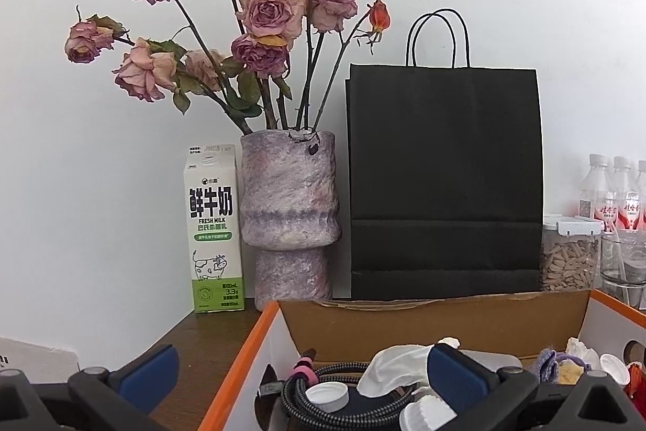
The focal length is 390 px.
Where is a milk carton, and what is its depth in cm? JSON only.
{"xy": [212, 165], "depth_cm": 51.2}
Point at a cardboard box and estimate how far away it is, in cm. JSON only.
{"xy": [503, 324], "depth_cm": 33.7}
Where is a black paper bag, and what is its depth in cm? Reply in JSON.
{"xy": [444, 144], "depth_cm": 45.3}
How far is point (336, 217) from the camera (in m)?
0.512
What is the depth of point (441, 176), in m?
0.458
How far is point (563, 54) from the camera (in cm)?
48.7
